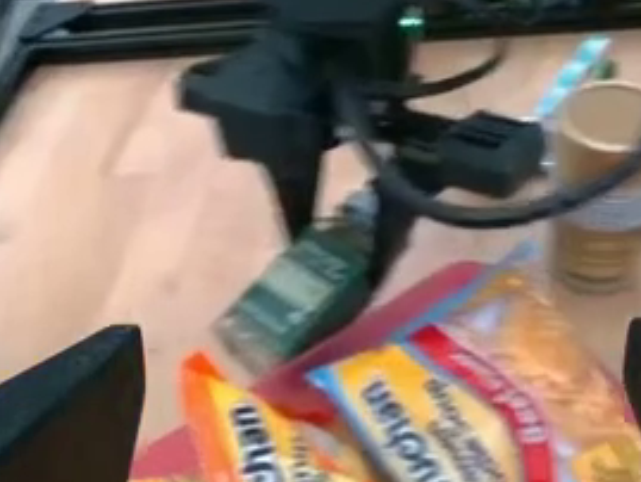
- Need depth of the spot at pixel (70, 46) from the camera.
- roughly 69.6 centimeters
- does the spot at pixel (639, 192) sit closer to the lens than the spot at pixel (201, 282) does
Reply YES or NO.
- YES
- What's the z-distance of the spot at pixel (222, 406) from the camera?
- roughly 31.8 centimeters
- Distance between the spot at pixel (222, 406) and the spot at pixel (639, 192) please
- roughly 23.7 centimeters
- Compare the depth of the spot at pixel (296, 204) and the spot at pixel (77, 146); which is closer to the camera?
- the spot at pixel (296, 204)
- Estimate depth: the spot at pixel (549, 101).
- roughly 57.9 centimeters
